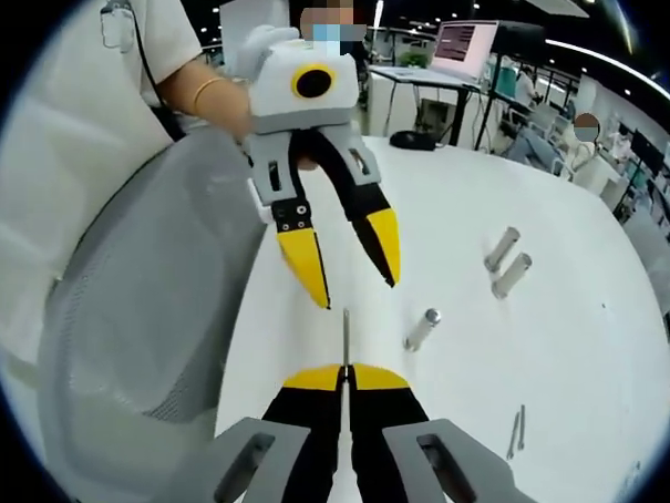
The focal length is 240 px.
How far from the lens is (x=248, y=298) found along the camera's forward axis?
0.241 metres

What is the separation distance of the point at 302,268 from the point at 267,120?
0.102m

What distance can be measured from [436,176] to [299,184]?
351 millimetres

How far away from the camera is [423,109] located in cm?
195.7

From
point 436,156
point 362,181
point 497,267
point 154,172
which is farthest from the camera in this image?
point 436,156

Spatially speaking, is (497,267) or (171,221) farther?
(497,267)

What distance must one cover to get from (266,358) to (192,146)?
0.262 metres

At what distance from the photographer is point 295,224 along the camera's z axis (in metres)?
0.132

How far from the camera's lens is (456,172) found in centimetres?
42.3

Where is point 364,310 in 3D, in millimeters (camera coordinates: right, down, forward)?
(30, 60, 231)

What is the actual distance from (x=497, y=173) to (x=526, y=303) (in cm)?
36.3

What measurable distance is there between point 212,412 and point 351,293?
25.9 centimetres

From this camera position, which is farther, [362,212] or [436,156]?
[436,156]

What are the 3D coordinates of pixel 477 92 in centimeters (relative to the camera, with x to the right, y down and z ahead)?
(37.8, -43.3, 43.4)

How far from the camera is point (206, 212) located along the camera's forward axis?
266 millimetres

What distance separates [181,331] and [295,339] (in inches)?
5.68

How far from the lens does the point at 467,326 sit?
21.2cm

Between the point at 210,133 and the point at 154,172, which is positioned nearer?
the point at 154,172

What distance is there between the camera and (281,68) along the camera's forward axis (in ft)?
0.344

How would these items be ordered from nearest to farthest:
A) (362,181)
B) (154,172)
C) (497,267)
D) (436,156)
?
(362,181) < (154,172) < (497,267) < (436,156)

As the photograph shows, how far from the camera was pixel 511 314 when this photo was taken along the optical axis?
21.5 centimetres

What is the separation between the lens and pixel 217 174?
27.5 centimetres

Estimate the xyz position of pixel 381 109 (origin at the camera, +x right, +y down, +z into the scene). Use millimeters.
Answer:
(412, -1293, 1820)
